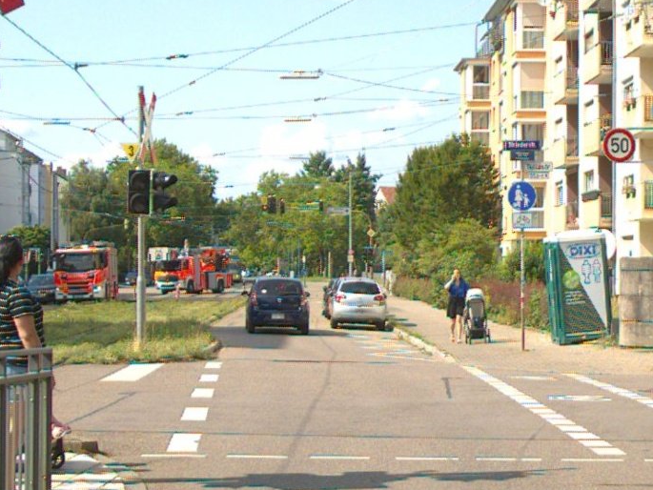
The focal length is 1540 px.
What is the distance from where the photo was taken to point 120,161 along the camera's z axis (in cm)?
2753

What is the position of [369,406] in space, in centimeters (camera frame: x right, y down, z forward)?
(51, 180, 1791)

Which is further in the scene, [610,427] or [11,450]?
[610,427]

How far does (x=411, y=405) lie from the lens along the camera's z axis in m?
18.4

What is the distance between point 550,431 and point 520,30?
2449 inches

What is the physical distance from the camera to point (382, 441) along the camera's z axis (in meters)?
14.1

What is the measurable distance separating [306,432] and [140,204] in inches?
509

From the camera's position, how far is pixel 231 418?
53.7 ft

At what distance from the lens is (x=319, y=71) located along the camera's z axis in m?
54.5

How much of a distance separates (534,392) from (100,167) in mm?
10445

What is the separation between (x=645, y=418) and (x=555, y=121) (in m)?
57.3

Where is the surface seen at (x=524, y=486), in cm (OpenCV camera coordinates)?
(141, 164, 1084)

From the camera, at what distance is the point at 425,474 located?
1163 cm

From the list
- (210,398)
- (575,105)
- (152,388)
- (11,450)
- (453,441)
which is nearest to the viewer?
(11,450)

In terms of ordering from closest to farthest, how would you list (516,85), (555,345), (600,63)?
1. (555,345)
2. (600,63)
3. (516,85)

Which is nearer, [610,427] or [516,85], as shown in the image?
[610,427]

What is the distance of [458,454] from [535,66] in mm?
63761

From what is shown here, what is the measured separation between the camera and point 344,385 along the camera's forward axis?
2170 centimetres

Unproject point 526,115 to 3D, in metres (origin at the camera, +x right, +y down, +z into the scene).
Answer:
(9.87, -6.04, 75.31)

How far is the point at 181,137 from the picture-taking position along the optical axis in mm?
27726

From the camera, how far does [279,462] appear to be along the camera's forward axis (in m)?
12.4

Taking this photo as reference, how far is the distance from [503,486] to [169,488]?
236 cm
